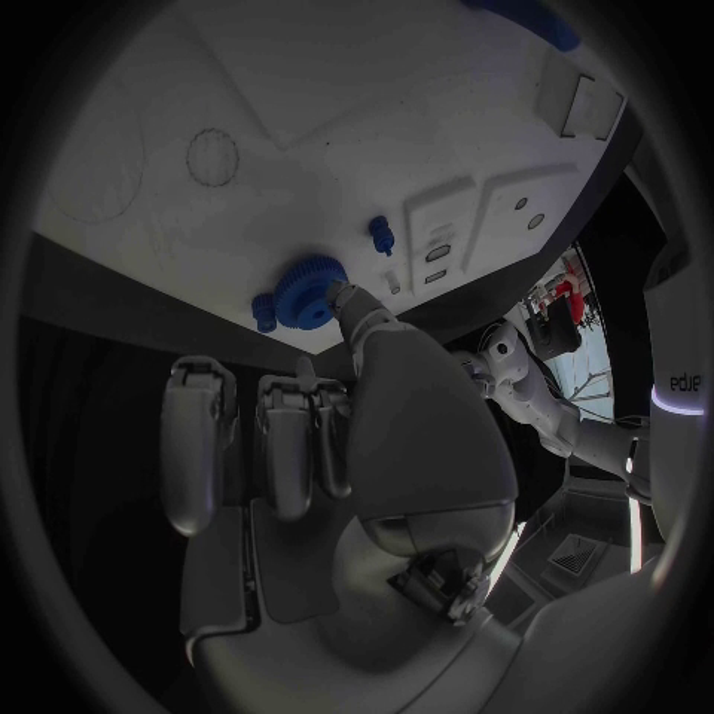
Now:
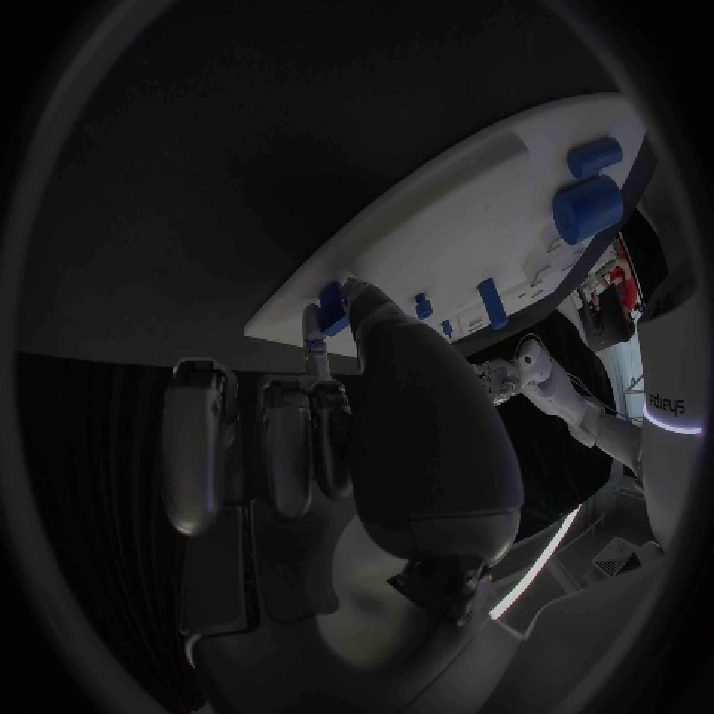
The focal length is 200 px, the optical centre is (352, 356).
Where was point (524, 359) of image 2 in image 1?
[496, 348]
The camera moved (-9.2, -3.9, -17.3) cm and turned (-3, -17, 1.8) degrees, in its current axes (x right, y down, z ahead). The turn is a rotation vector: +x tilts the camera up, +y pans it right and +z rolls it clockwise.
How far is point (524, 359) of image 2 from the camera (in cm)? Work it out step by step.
Match in image 1: (496, 348)
Lens distortion: too large to triangulate
Depth: about 38.6 cm
